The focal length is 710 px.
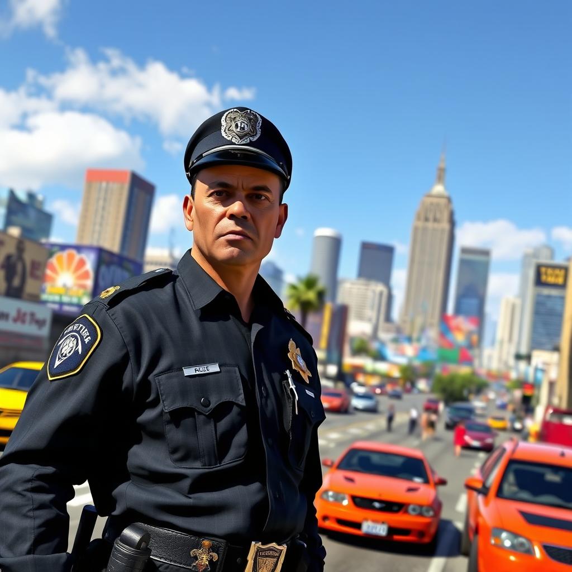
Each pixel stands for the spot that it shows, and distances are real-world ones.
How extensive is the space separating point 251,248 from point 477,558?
5604 mm

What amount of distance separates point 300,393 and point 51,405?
0.79 m

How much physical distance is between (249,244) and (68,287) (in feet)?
201

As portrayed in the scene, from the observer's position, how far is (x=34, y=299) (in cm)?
5353

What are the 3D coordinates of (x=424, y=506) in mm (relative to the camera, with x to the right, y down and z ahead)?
(1813, 2897, 9289)

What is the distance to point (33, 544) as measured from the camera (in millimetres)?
1610

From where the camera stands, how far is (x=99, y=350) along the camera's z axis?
71.4 inches

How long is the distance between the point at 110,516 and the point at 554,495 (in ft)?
21.8

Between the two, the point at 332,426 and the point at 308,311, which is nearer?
the point at 332,426

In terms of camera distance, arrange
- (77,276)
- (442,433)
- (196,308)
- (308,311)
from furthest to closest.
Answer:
(77,276), (308,311), (442,433), (196,308)

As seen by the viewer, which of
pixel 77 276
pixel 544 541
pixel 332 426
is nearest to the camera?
pixel 544 541

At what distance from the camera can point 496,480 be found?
7.57 m

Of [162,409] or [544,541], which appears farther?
[544,541]

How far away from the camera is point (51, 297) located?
60.3 metres

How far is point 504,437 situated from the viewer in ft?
146

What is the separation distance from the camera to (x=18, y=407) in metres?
8.61

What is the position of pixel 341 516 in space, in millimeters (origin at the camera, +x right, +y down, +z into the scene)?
(707, 2970, 9109)

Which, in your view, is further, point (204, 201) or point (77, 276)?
point (77, 276)

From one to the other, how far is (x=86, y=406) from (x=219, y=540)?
48 cm

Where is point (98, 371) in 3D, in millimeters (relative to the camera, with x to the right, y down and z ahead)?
(-473, 214, 1783)

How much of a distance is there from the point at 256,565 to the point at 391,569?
22.6 ft

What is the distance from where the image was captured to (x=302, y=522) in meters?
2.08

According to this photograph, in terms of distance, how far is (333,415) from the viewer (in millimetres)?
39875
